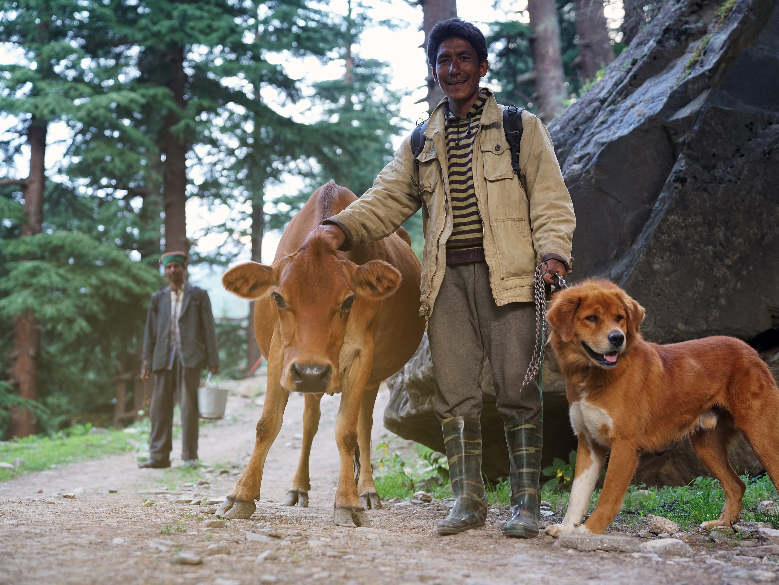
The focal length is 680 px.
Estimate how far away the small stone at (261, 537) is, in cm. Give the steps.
Endpoints: (245, 538), (272, 539)
True size ≈ 14.2 cm
Size in pixels = √((272 − 245)² + (539 − 538)²) = 27 px
Depth = focal length × true size ÷ size in pixels = 680 × 14.2 ÷ 27 = 357.6 cm
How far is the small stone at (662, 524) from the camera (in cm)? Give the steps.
Endpoints: (647, 522), (678, 529)
True size ≈ 20.5 cm
Size in pixels = √((678 − 647)² + (529 − 522)²) = 32 px
Depth = focal length × true size ÷ size in pixels = 680 × 20.5 ÷ 32 = 435.6 cm
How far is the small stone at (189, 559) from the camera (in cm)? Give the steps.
Endpoints: (172, 558), (202, 560)
True size ≈ 12.9 cm
Size in pixels = √((202 − 172)² + (560 − 558)²) = 30 px
Depth = focal length × true size ÷ size in pixels = 680 × 12.9 ÷ 30 = 292.4 cm
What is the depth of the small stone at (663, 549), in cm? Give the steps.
Endpoints: (637, 548), (694, 552)
True size ≈ 29.7 cm
Size in pixels = √((694 − 637)² + (552 − 548)²) = 57 px
Depth = focal length × true size ÷ size in pixels = 680 × 29.7 ÷ 57 = 354.3 cm
